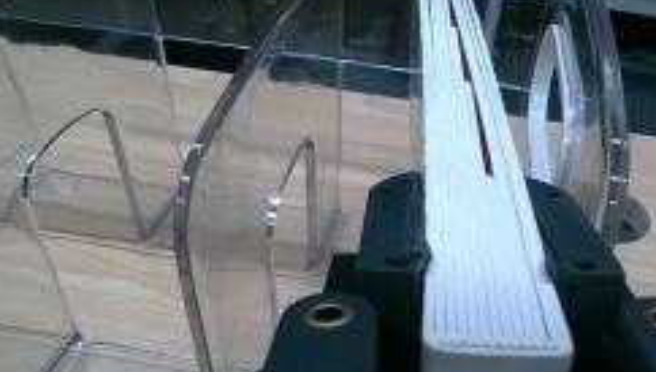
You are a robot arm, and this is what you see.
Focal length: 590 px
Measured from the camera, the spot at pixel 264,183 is 16.8 cm away.
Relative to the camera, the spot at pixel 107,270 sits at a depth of 27.2 cm.
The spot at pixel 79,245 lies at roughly 28.3 cm from the camera.
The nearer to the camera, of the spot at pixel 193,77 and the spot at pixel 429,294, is the spot at pixel 429,294.
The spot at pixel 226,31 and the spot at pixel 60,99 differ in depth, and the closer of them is the spot at pixel 60,99.
